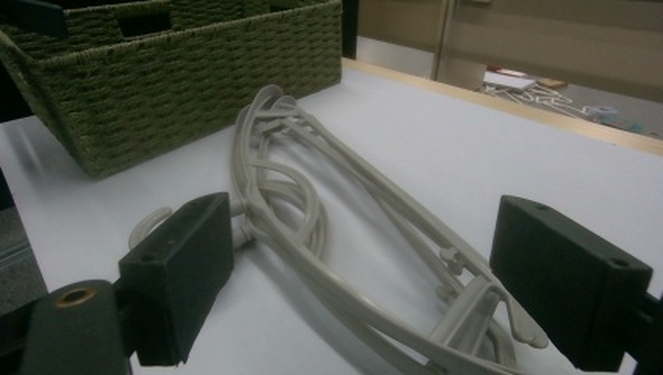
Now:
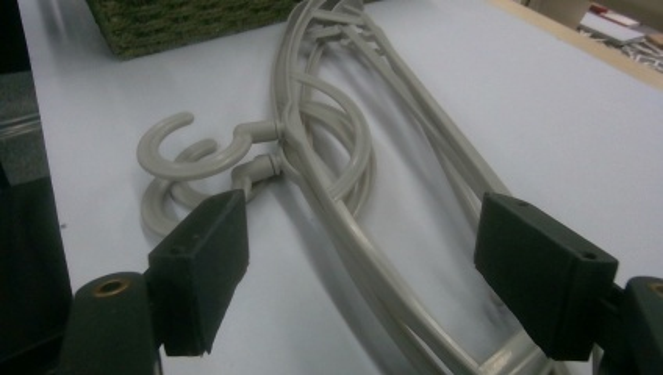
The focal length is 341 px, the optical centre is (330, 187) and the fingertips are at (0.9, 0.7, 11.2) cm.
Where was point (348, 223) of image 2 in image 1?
[314, 264]
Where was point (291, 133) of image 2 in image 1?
[254, 204]
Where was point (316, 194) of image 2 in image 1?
[283, 246]
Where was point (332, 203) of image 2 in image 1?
[297, 249]
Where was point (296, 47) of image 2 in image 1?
[247, 142]
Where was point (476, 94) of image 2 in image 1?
[399, 149]
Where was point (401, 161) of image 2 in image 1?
[348, 211]
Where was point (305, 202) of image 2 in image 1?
[276, 257]
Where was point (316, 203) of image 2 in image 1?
[285, 254]
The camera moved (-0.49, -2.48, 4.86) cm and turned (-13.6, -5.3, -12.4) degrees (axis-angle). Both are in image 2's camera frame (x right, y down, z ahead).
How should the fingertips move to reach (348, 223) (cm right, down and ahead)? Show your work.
Match in image 1: (314, 264)
Lens distortion: small
Without the rotation = (314, 264) rotated by (13.6, 5.3, 12.4) degrees = (338, 181)
Shift in y = 181 - 223 = -42 px
Pixels from centre = 181 - 187 = -6 px
Depth = (focal length · move down - pixels from centre · move ahead) / shift = (341 · (-2.48) - (-6) · 4.86) / (-42) = (-845.68 - (-29.16)) / (-42) = -816.52 / (-42) = 19.4 cm
Right of the camera = (x - centre x) · depth / focal length = (348 - 330) · 19.4 / 341 = 1.0 cm
Down from the camera = (y - centre y) · depth / focal length = (223 - 187) · 19.4 / 341 = 2.0 cm
From the fingertips = (right, down, depth) - fingertips = (1.0, 2.0, 19.4) - (0.9, 0.7, 11.2) = (0.1, 1.3, 8.2) cm
If I closed now, would that point be between the fingertips? no
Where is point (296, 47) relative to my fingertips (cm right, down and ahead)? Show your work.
Match in image 1: (247, 142)
Lens distortion: small
Without the rotation = (247, 142) rotated by (13.6, 5.3, 12.4) degrees = (296, 43)
Shift in y = 43 - 47 = -4 px, too small to triangulate
Depth ≈ 31.6 cm
Right of the camera = (x - centre x) · depth / focal length = (296 - 330) · 31.6 / 341 = -3.2 cm
Down from the camera = (y - centre y) · depth / focal length = (47 - 187) · 31.6 / 341 = -13.0 cm
From the fingertips = (right, down, depth) - fingertips = (-3.2, -13.0, 31.6) - (0.9, 0.7, 11.2) = (-4.1, -13.7, 20.4) cm
If I closed now, would that point be between the fingertips? no
